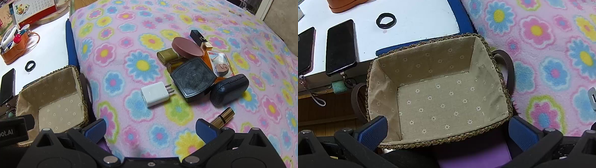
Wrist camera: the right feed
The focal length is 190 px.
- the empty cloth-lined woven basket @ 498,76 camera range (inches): 12.5
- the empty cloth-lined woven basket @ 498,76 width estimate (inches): 9.5
